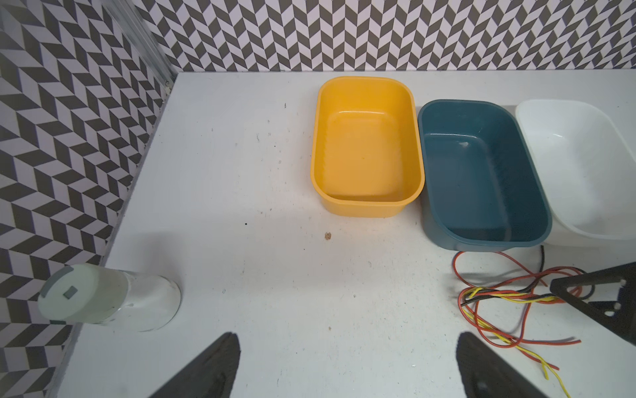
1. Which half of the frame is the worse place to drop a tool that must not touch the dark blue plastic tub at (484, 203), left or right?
right
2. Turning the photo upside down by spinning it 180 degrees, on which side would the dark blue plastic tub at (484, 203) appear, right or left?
left
